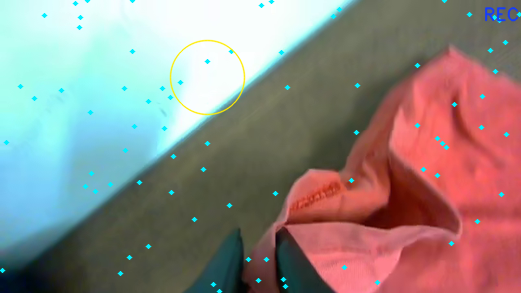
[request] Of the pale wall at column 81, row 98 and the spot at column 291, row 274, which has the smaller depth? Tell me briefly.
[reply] Pretty sure it's the spot at column 291, row 274.
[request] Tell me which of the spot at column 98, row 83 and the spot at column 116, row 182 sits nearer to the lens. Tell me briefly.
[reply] It looks like the spot at column 98, row 83 is nearer.
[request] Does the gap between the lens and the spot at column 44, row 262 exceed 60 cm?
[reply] Nope.
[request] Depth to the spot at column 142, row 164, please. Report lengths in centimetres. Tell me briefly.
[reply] It's about 21.0 cm away.
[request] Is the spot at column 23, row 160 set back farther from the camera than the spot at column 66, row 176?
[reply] Nope.
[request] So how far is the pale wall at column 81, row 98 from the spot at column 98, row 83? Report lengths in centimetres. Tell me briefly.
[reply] Close to 1.2 cm.
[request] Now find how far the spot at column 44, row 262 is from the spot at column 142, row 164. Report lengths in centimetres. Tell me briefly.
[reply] The distance is about 13.5 cm.
